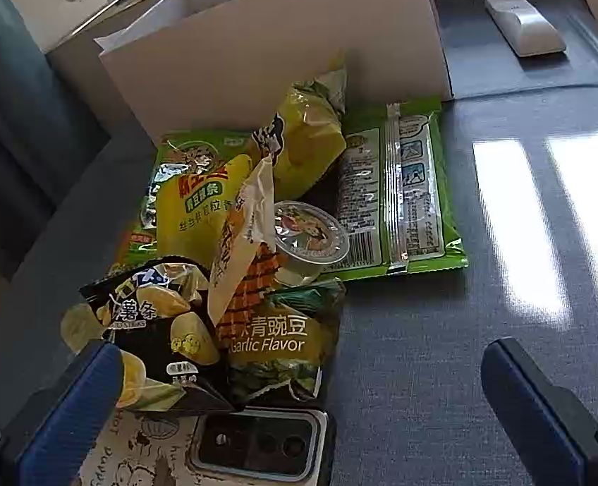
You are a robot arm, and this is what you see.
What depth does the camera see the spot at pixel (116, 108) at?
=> 756 millimeters
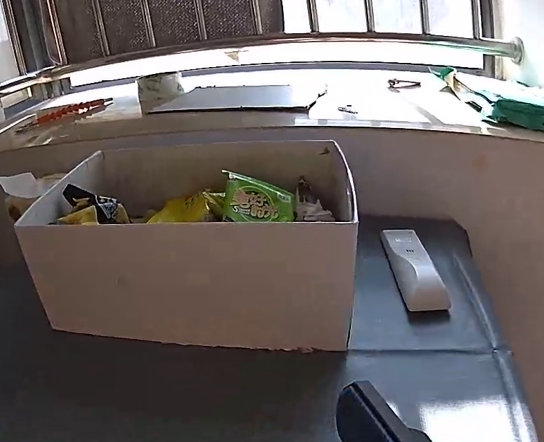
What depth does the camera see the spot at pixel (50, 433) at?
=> 261 millimeters
